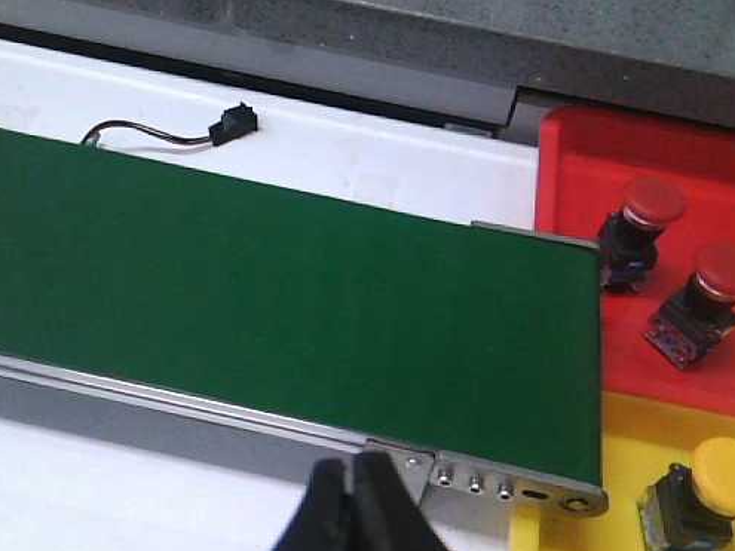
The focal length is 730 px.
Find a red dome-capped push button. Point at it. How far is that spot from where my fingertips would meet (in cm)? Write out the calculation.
Where the fingertips would meet: at (364, 514), depth ~ 11.7 cm
Red dome-capped push button: at (655, 201), depth ~ 43.8 cm
Ahead = object depth - fingertip depth = 43.8 - 11.7 = 32.1 cm
Right of the fingertips ~ 18.1 cm
Down from the fingertips ~ -9.9 cm
Straight-line distance = sqrt(ahead**2 + right**2 + down**2) = sqrt(32.1**2 + 18.1**2 + (-9.9)**2) = 38.2 cm
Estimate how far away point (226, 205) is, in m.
0.42
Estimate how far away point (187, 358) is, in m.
0.36
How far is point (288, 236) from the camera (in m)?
0.41
